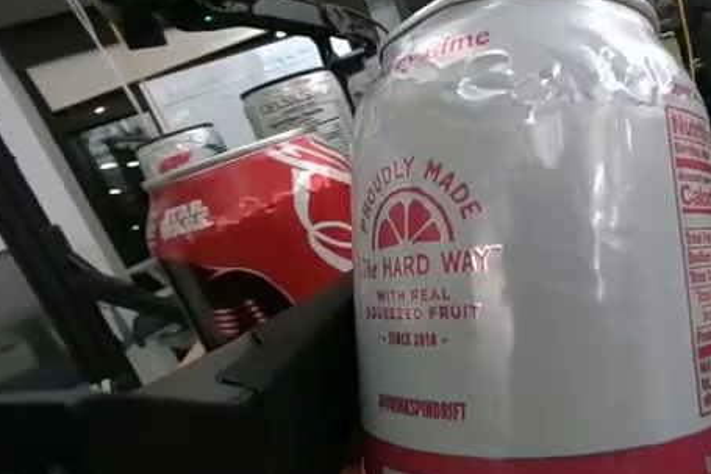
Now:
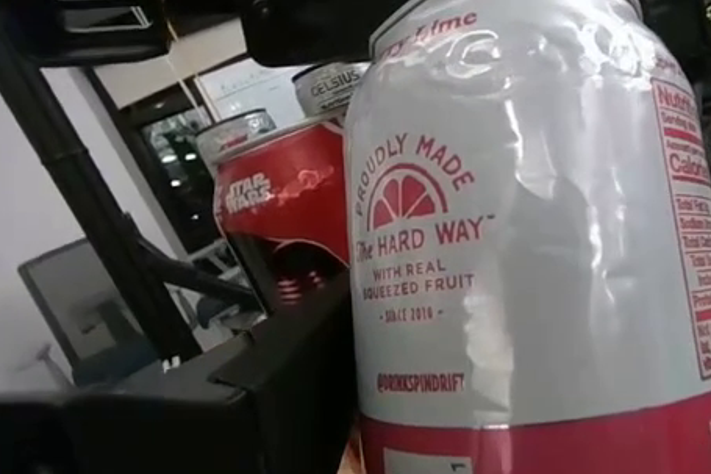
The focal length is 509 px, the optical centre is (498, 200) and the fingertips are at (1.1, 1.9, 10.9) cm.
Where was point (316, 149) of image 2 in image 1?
[260, 176]
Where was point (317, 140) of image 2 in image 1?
[262, 166]
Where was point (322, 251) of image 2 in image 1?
[262, 280]
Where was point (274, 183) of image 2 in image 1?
[212, 211]
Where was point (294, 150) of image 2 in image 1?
[236, 177]
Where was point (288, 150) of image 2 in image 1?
[230, 177]
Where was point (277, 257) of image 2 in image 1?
[213, 285]
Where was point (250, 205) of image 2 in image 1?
[186, 232]
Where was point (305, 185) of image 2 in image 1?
[245, 213]
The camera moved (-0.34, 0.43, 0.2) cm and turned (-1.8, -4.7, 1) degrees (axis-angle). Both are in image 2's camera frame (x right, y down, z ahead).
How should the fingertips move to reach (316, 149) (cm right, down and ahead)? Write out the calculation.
In image 1: (260, 176)
Lens distortion: small
Without the rotation = (260, 176) rotated by (1.8, 4.7, -1) degrees = (308, 165)
Disparity in y = 165 − 149 = 16 px
Pixels from centre = 165 − 200 = -35 px
Depth = (focal length × move down − pixels from centre × move ahead) ÷ disparity = (509 × 0.43 − (-35) × 0.2) ÷ 16 = (218.87 − (-7)) ÷ 16 = 225.87 ÷ 16 = 14.1 cm
Right of the camera = (x − centre x) × depth ÷ focal length = (316 − 498) × 14.1 ÷ 509 = -5.0 cm
Down from the camera = (y − centre y) × depth ÷ focal length = (149 − 200) × 14.1 ÷ 509 = -1.4 cm
Offset = (right, down, depth) − fingertips = (-5.0, -1.4, 14.1) − (1.1, 1.9, 10.9) = (-6.1, -3.3, 3.2) cm
Between the fingers? no
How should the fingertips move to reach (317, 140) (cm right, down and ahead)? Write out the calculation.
In image 1: (262, 166)
Lens distortion: small
Without the rotation = (262, 166) rotated by (1.8, 4.7, -1) degrees = (310, 155)
Disparity in y = 155 − 140 = 15 px
Pixels from centre = 155 − 200 = -45 px
Depth = (focal length × move down − pixels from centre × move ahead) ÷ disparity = (509 × 0.43 − (-45) × 0.2) ÷ 15 = (218.87 − (-9)) ÷ 15 = 227.87 ÷ 15 = 15.2 cm
Right of the camera = (x − centre x) × depth ÷ focal length = (317 − 498) × 15.2 ÷ 509 = -5.4 cm
Down from the camera = (y − centre y) × depth ÷ focal length = (140 − 200) × 15.2 ÷ 509 = -1.8 cm
Offset = (right, down, depth) − fingertips = (-5.4, -1.8, 15.2) − (1.1, 1.9, 10.9) = (-6.5, -3.7, 4.3) cm
Between the fingers? no
